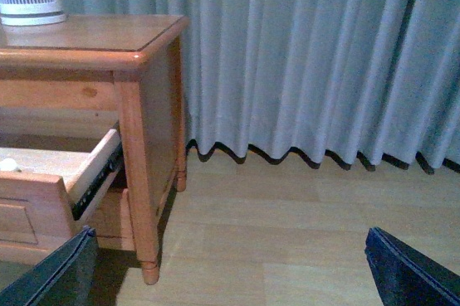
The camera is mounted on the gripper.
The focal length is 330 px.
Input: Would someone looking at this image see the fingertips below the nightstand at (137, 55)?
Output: Yes.
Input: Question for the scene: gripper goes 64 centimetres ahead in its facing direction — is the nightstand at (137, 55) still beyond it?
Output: No.
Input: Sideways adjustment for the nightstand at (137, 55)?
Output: Laterally, the nightstand at (137, 55) lies away from the gripper tips by 9.5 centimetres left.
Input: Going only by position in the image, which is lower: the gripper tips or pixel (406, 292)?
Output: In the image, pixel (406, 292) appears lower than the gripper tips.
